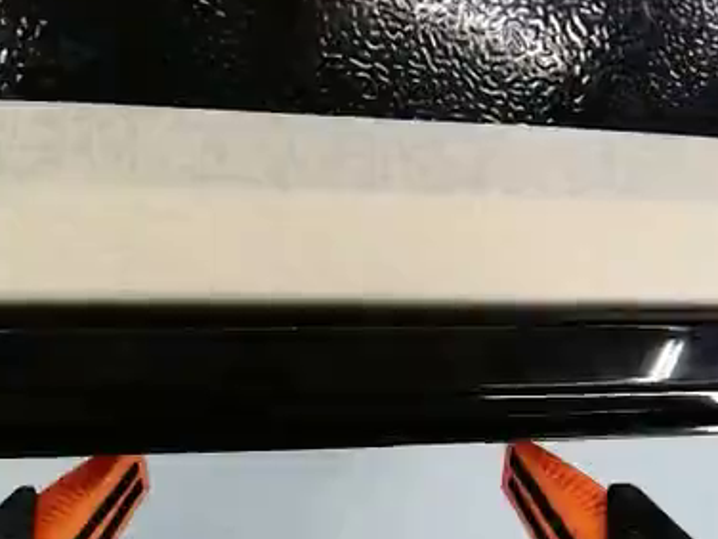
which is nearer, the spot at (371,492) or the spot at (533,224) the spot at (533,224)
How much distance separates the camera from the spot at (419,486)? 878 mm
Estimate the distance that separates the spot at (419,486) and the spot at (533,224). 870 mm
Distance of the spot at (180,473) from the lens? 800 mm
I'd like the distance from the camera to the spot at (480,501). 893 mm
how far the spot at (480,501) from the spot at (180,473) 609 mm
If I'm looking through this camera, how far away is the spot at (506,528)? 890 mm
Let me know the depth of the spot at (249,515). 806 mm
